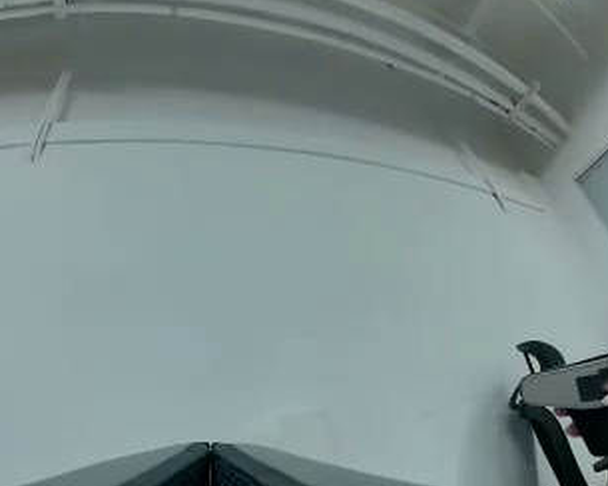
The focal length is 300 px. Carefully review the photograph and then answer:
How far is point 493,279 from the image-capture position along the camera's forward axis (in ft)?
4.707

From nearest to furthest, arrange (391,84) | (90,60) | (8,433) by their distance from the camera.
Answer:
(8,433) < (90,60) < (391,84)

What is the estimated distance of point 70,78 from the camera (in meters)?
1.232

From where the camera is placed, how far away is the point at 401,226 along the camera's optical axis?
1342 mm

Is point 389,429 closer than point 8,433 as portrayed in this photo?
No

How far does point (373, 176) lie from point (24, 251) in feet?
4.761

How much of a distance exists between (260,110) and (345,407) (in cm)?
145.4

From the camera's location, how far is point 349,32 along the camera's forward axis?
5.168 feet

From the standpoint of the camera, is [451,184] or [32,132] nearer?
[32,132]

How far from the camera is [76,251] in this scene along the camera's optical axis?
69.4 cm

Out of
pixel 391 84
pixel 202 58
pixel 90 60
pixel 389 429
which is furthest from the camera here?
pixel 391 84

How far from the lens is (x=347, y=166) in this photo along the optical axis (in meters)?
1.455

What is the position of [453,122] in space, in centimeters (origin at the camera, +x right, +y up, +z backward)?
(138.3, 110.5, -273.5)

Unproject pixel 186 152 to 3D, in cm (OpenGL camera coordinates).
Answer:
(-43.9, 36.6, -110.4)

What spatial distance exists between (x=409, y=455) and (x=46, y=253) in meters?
1.202

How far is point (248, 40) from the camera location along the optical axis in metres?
2.065

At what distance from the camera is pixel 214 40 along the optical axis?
1970mm

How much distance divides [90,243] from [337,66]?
2.356 m

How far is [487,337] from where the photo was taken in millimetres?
1179

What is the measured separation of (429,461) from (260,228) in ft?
2.963

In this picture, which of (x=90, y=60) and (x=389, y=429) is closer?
(x=389, y=429)

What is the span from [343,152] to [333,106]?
576 millimetres

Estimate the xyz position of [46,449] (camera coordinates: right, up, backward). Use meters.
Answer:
(-0.529, -0.437, -0.389)
